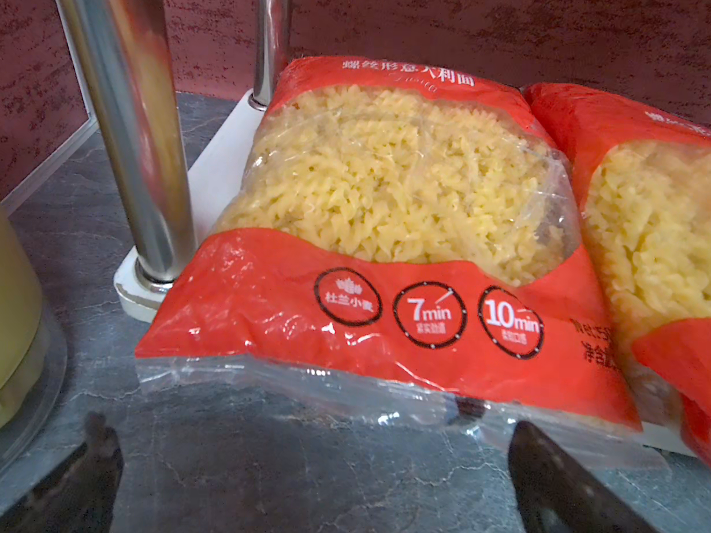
The red short-pasta bag at pixel (386, 284) - right of the hand or not? Answer yes or no.
Yes
How much more must the gripper move forward for its fingers to be level with the red short-pasta bag at pixel (386, 284)? No need to be exact.
4 centimetres
